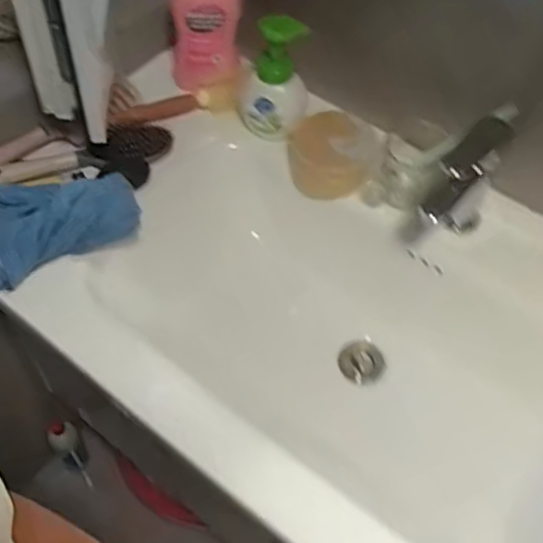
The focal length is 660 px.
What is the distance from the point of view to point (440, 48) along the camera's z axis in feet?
3.121

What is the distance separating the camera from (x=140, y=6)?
891mm

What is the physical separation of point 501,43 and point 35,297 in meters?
0.789

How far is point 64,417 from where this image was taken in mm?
1273

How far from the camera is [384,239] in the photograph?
846mm

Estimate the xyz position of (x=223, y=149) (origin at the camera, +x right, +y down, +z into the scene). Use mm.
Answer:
(-63, -162, 872)

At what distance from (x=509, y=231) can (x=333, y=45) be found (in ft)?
1.132

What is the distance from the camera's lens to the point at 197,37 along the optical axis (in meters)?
0.852

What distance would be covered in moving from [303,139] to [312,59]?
14.1cm

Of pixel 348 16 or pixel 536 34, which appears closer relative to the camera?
pixel 348 16

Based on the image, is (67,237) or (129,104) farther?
(129,104)

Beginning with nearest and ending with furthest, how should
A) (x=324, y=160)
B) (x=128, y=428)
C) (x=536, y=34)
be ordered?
(x=324, y=160), (x=536, y=34), (x=128, y=428)

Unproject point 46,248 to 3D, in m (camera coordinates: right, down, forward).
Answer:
(-0.252, -0.025, 0.730)

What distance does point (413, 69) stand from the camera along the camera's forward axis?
98.0cm

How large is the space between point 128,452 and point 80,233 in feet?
1.979

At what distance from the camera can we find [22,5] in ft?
2.354

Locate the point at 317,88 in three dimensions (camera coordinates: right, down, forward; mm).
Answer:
(67, -269, 971)

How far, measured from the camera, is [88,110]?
728 mm

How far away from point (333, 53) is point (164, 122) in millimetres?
254

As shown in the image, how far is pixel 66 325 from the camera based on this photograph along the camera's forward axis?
1.021 m

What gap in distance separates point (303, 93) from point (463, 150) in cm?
22.1

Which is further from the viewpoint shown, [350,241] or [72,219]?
[350,241]

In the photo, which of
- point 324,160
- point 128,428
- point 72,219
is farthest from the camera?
point 128,428
